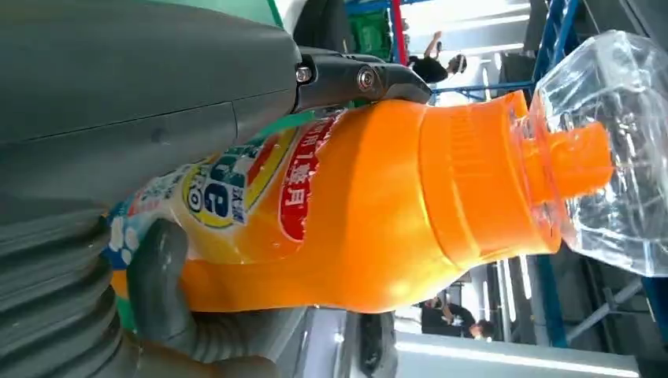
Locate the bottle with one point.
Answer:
(354, 221)

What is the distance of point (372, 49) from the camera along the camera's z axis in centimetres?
257.6
